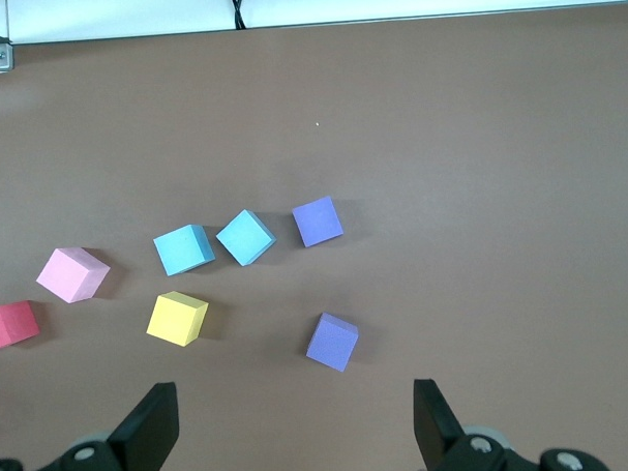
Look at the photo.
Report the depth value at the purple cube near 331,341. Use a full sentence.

The camera sees the purple cube near 331,341 at a depth of 58.9 cm.

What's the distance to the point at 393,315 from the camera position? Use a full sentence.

The range from the camera to the point at 393,315 is 63.9 cm.

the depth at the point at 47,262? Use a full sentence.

From the viewpoint of this photo, the point at 47,262 is 67.7 cm away.

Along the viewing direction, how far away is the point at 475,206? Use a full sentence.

The range from the camera to the point at 475,206 is 63.1 cm.

